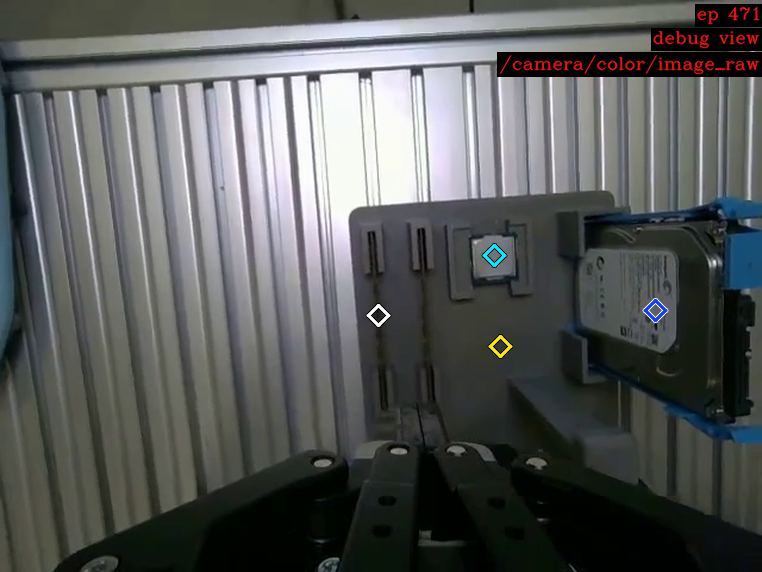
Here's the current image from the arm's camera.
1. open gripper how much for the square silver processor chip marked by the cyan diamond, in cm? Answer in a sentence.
The width across the square silver processor chip marked by the cyan diamond works out to 3.3 centimeters.
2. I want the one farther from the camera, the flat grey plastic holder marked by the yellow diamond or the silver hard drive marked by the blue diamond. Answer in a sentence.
When the flat grey plastic holder marked by the yellow diamond and the silver hard drive marked by the blue diamond are compared by camera distance, the farther is the flat grey plastic holder.
